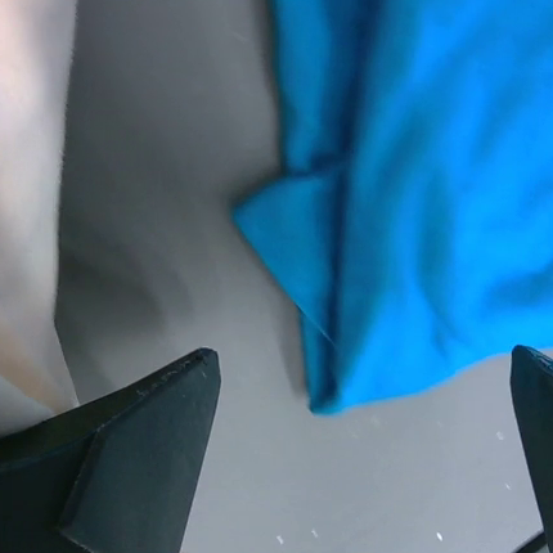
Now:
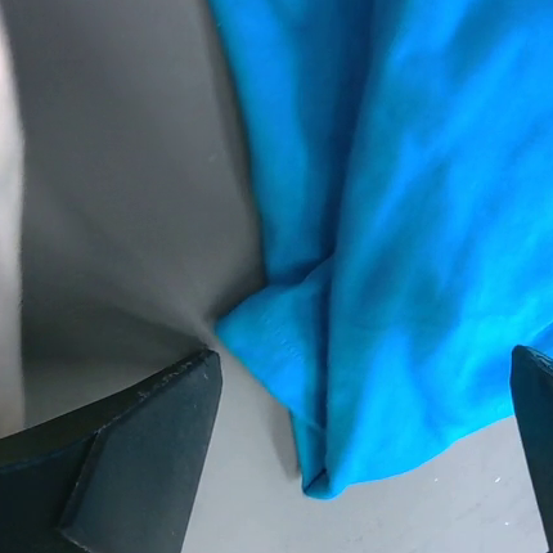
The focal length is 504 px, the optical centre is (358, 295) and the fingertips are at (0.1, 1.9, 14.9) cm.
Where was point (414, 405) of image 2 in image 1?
[422, 321]
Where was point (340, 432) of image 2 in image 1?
[349, 342]
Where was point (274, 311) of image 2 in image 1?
[290, 204]
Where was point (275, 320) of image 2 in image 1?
[291, 214]
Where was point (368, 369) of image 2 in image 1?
[378, 280]
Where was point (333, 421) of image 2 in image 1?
[343, 328]
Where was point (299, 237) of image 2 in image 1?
[316, 125]
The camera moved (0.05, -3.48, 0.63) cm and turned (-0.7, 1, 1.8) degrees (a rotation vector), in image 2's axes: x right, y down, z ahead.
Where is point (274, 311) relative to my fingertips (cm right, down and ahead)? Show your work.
Match in image 1: (290, 204)
Lens distortion: small
Corrected for the turn = (290, 204) rotated by (0.7, -1, -1.8) degrees = (278, 200)
Disparity in y = 200 - 311 = -111 px
Pixels from centre = 200 - 295 = -95 px
Depth = (focal length * move down - pixels from centre * move ahead) / disparity = (504 * (-3.48) - (-95) * 0.63) / (-111) = (-1753.92 - (-59.85)) / (-111) = -1694.07 / (-111) = 15.3 cm
Right of the camera = (x - centre x) * depth / focal length = (274 - 358) * 15.3 / 504 = -2.6 cm
Down from the camera = (y - centre y) * depth / focal length = (311 - 295) * 15.3 / 504 = 0.5 cm
Offset = (right, down, depth) - fingertips = (-2.6, 0.5, 15.3) - (0.1, 1.9, 14.9) = (-2.7, -1.4, 0.4) cm
Between the fingers? maybe
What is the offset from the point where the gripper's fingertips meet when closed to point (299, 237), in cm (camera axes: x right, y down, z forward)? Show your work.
Match in image 1: (316, 125)
Lens distortion: small
Corrected for the turn = (316, 125) rotated by (0.7, -1, -1.8) degrees = (301, 119)
Disparity in y = 119 - 237 = -118 px
Pixels from centre = 119 - 295 = -176 px
Depth = (focal length * move down - pixels from centre * move ahead) / disparity = (504 * (-3.48) - (-176) * 0.63) / (-118) = (-1753.92 - (-110.88)) / (-118) = -1643.04 / (-118) = 13.9 cm
Right of the camera = (x - centre x) * depth / focal length = (299 - 358) * 13.9 / 504 = -1.6 cm
Down from the camera = (y - centre y) * depth / focal length = (237 - 295) * 13.9 / 504 = -1.6 cm
Offset = (right, down, depth) - fingertips = (-1.6, -1.6, 13.9) - (0.1, 1.9, 14.9) = (-1.7, -3.5, -1.0) cm
Between the fingers? no
